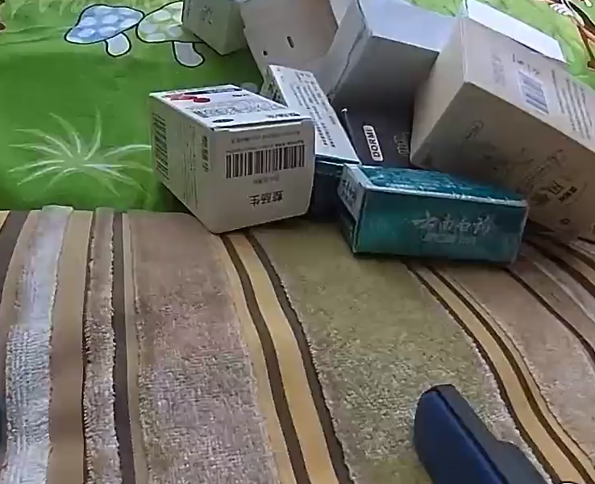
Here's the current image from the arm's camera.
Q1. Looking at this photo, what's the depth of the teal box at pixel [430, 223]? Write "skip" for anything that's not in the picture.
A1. 7.0 inches

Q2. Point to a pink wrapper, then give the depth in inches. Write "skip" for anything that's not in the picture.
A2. skip

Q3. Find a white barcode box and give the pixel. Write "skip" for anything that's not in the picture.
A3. [233, 160]

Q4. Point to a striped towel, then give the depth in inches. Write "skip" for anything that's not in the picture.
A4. [183, 409], 4.0 inches

